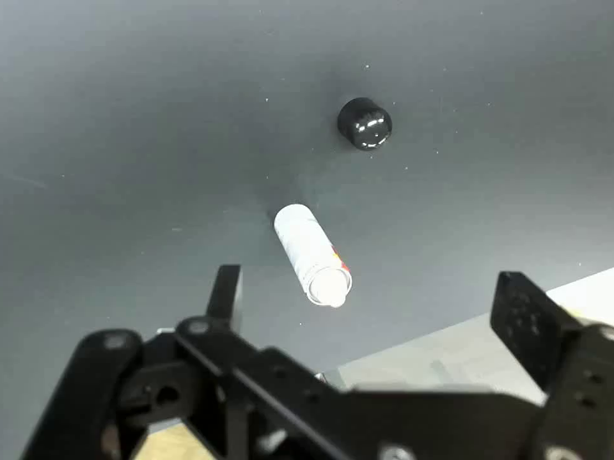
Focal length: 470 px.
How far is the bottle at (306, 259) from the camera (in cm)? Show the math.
Physical size ≈ 5.1 cm
Edges: (293, 268), (331, 244)
Size in pixels = √((331 - 293)² + (268 - 244)²) = 45 px
Depth = focal length × physical size / size in pixels = 470 × 5.1 / 45 = 53.3 cm
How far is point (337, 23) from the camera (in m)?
0.50
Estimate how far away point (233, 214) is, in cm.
59.2
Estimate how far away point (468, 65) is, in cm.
56.8
